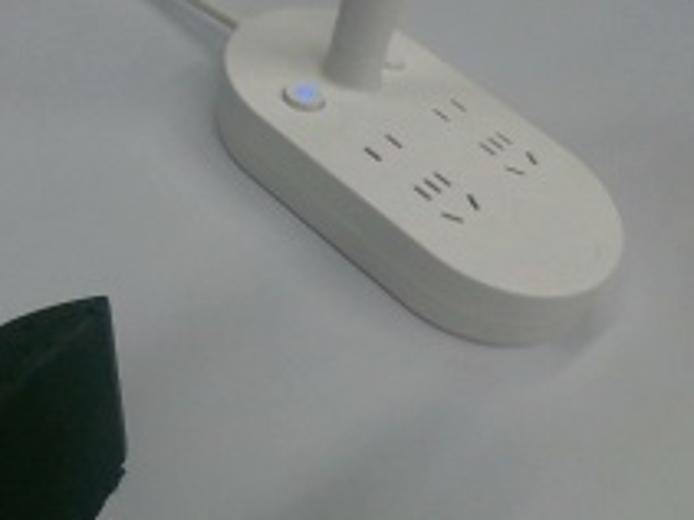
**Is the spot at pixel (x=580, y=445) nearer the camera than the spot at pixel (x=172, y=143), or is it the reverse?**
the spot at pixel (x=580, y=445)

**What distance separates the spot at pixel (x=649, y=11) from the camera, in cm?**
approximately 48.6 centimetres

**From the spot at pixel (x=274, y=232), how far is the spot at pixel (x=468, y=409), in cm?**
approximately 9.6 centimetres

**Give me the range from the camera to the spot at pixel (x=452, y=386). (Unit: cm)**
approximately 24.3 centimetres

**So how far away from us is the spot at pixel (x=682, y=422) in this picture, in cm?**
approximately 25.5 centimetres

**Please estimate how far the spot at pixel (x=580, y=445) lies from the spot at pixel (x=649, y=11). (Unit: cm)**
approximately 36.7 centimetres

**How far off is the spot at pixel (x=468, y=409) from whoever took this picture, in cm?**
approximately 23.7 centimetres

